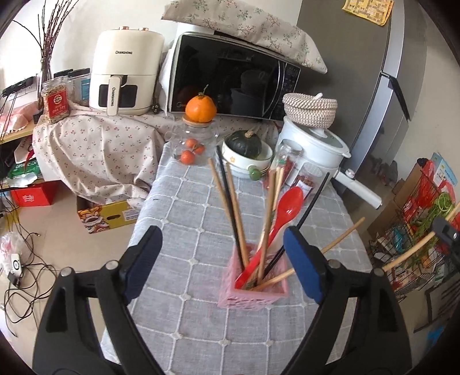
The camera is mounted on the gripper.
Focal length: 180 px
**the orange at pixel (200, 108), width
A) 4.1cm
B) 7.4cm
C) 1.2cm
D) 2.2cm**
B)

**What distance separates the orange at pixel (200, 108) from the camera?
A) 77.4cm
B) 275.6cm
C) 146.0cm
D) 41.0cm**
D)

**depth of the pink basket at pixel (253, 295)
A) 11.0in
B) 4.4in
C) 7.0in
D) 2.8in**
C)

